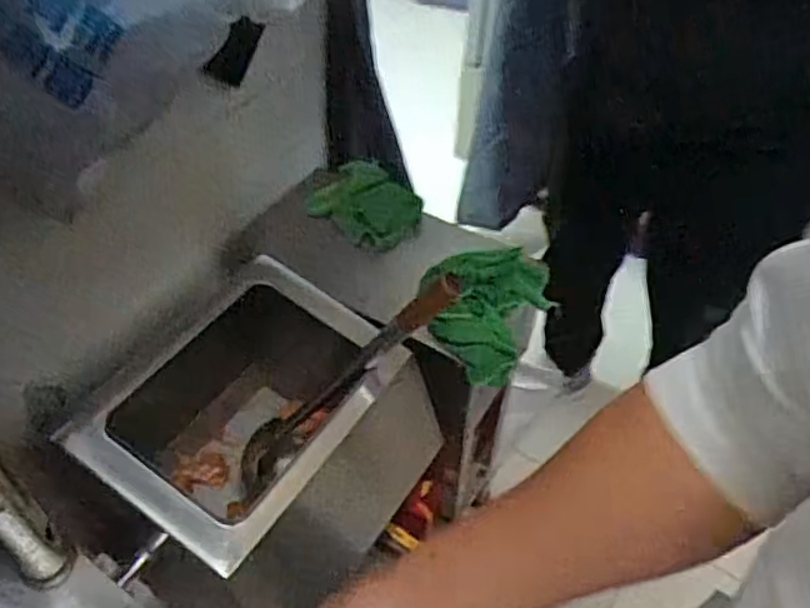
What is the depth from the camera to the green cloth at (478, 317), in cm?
94.2
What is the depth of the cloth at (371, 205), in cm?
106.5
